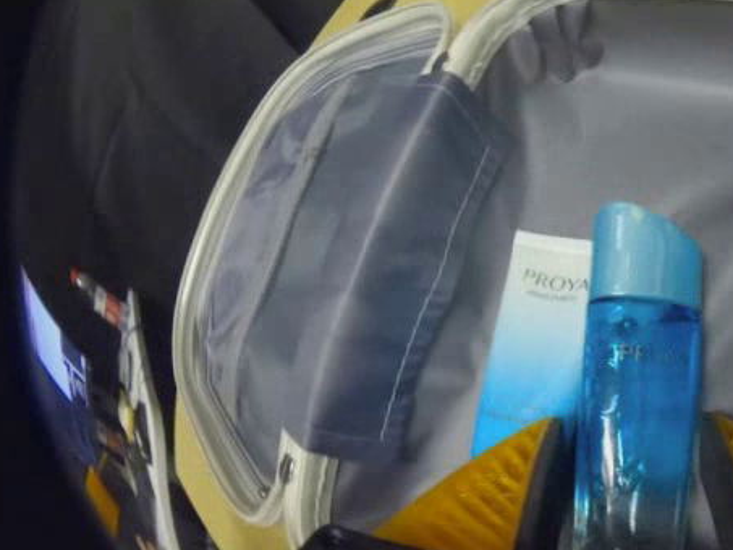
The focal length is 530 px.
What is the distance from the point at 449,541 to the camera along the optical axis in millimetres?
92

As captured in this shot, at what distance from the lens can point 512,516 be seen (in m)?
0.10

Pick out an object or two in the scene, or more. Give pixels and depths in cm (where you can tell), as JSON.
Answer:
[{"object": "white tube", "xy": [536, 332]}, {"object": "blue bottle", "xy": [639, 393], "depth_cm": 13.4}]

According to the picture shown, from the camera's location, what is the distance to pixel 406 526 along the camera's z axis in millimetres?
100

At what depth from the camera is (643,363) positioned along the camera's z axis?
13.6 cm

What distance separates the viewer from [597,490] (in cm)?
13.1

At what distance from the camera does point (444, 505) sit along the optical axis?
0.11m

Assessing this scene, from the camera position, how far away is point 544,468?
11.7cm
